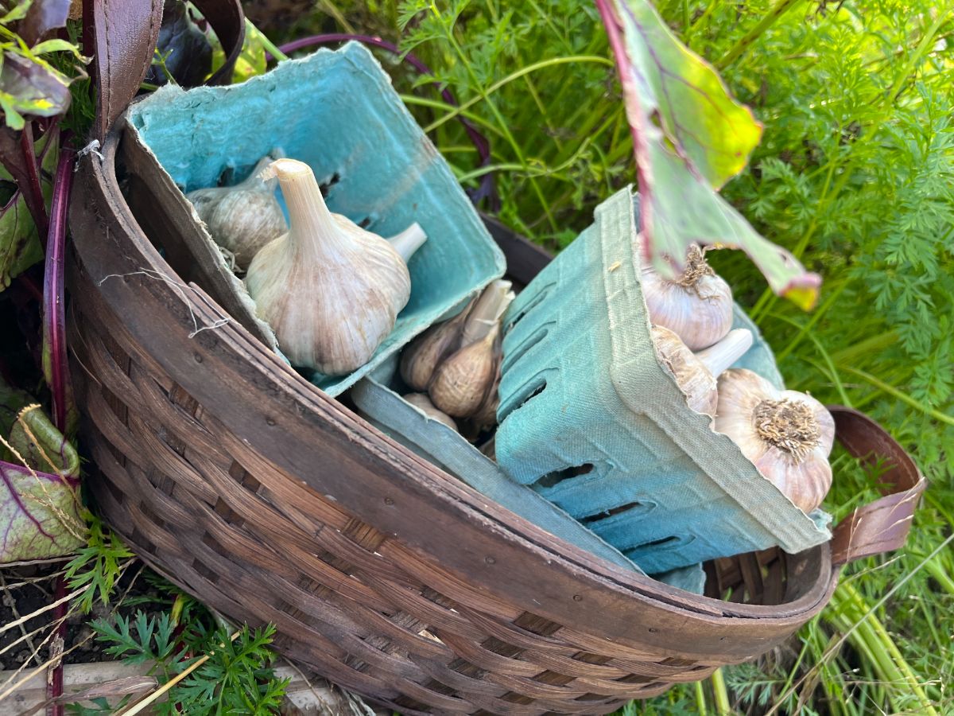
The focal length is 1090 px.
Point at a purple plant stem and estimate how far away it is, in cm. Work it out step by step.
Pixel: (57, 287)
Edges: (57, 428), (63, 147)
Apparent size = √((63 − 57)² + (428 − 147)²) = 281 px
True size ≈ 9.3 cm
Depth = focal length × true size / apparent size = 1090 × 9.3 / 281 = 36.1 cm
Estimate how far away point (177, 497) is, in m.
0.359
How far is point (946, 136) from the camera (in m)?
0.443
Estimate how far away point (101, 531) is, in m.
0.405
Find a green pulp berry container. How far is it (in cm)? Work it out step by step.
Pixel: (628, 415)
Edges: (536, 278), (722, 555)
Apparent size = √((722 − 536)² + (555 − 278)²) = 334 px
True size ≈ 12.2 cm
Depth = focal length × true size / apparent size = 1090 × 12.2 / 334 = 39.8 cm
